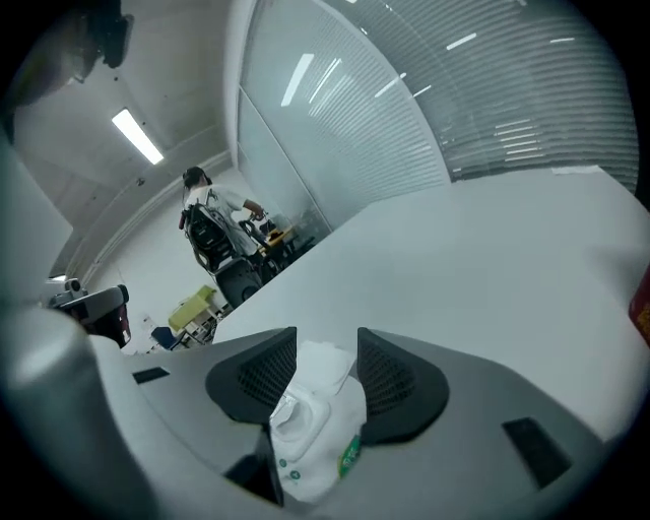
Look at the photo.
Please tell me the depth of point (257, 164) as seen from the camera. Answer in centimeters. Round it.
It's 187 cm away.
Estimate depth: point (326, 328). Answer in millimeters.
Its depth is about 269 mm.
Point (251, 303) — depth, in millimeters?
Roughly 550 mm.
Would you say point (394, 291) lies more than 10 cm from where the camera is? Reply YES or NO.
YES
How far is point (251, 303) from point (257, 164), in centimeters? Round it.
roughly 208 cm
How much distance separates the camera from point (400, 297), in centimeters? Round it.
Roughly 24 cm.
